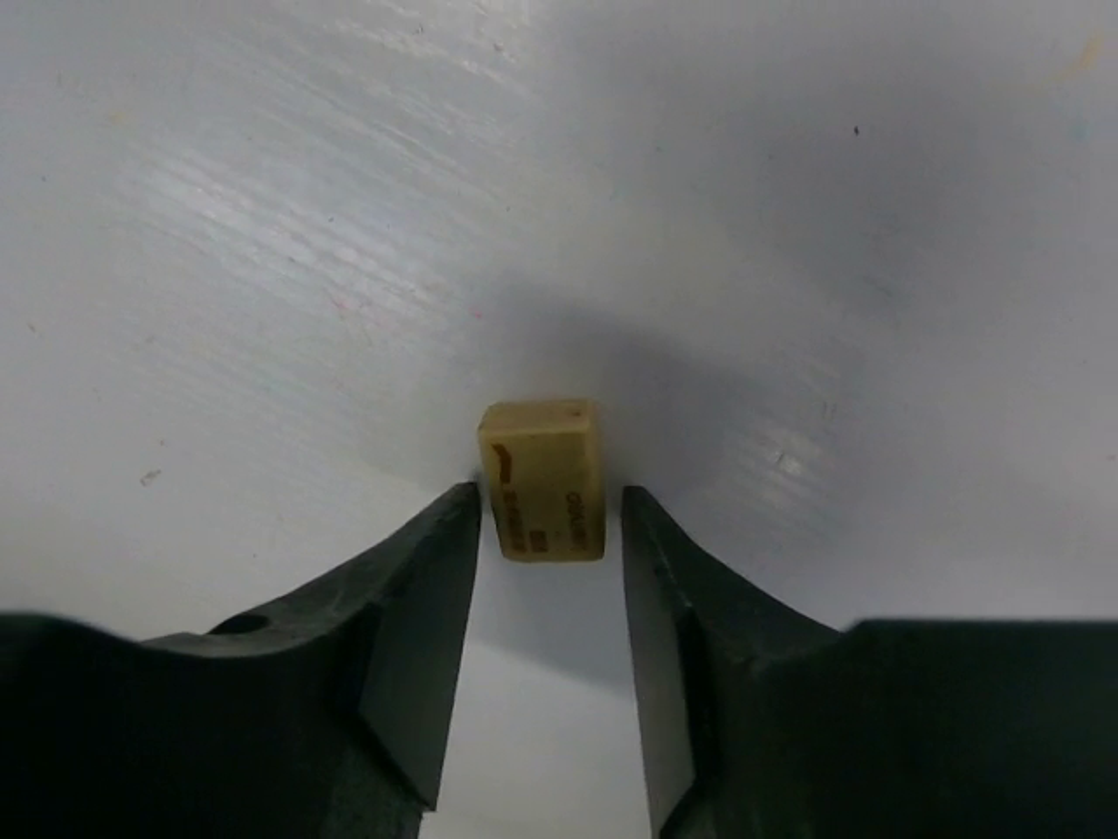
Q: The small tan block at pixel (542, 455) — how wide is it in reality? A rough figure will do.
A: 2 cm.
Q: I'd like the distance from the camera to the small tan block at pixel (542, 455).
(1) 13 cm
(2) 28 cm
(3) 59 cm
A: 1
Q: Sanity check: how long is the small tan block at pixel (542, 455) really?
(1) 12 cm
(2) 3 cm
(3) 2 cm
(4) 6 cm
A: 2
